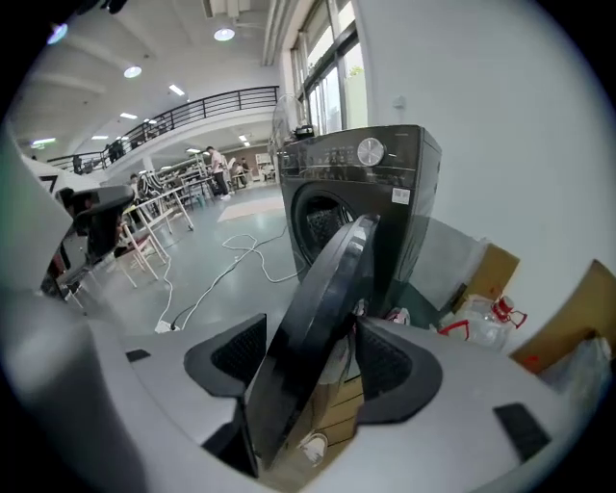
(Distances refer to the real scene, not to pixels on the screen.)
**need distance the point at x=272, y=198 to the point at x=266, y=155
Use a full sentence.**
The point at x=266, y=155 lies at a distance from the point at x=272, y=198 of about 4.68 m.

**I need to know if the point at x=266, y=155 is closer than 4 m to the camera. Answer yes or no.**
No

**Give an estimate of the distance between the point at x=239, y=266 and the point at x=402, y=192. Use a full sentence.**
The vector from the point at x=239, y=266 to the point at x=402, y=192 has a length of 1.32 m.

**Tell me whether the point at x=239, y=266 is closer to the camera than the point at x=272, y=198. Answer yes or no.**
Yes

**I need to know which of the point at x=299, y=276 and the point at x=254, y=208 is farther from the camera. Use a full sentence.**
Between the point at x=299, y=276 and the point at x=254, y=208, the greater distance from the camera belongs to the point at x=254, y=208.

